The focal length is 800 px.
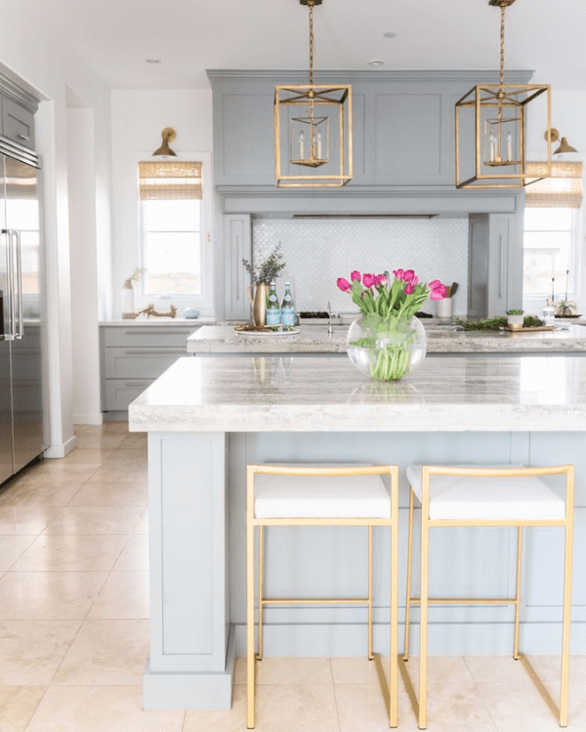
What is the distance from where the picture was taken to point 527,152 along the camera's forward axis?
23.2 feet

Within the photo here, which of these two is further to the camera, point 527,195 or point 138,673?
point 527,195

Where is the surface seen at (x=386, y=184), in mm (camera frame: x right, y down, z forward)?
(750, -1457, 6422)

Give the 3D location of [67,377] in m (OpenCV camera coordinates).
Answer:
(-1.62, 0.08, 5.76)

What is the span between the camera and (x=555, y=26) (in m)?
5.35

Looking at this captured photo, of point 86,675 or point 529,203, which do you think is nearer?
point 86,675

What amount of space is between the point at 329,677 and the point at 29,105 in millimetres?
4041

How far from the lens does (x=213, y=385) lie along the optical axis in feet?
8.23

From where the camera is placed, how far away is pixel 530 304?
24.3 feet

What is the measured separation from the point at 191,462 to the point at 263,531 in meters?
0.42

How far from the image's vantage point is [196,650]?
90.7 inches

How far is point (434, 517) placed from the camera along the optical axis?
211 centimetres

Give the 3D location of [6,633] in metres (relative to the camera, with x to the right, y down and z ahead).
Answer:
(-1.00, 0.93, 2.78)

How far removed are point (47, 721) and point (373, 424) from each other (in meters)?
1.23

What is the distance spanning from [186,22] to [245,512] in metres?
3.85

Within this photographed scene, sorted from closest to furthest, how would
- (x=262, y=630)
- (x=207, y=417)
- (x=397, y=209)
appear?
(x=207, y=417)
(x=262, y=630)
(x=397, y=209)

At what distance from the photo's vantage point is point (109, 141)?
706 centimetres

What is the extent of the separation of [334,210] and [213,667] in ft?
15.6

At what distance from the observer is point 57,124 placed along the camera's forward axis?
539cm

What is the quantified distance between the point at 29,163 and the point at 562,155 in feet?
14.4

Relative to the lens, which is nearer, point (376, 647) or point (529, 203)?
point (376, 647)

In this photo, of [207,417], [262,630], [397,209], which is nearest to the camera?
[207,417]

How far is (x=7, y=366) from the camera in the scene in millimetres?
4543
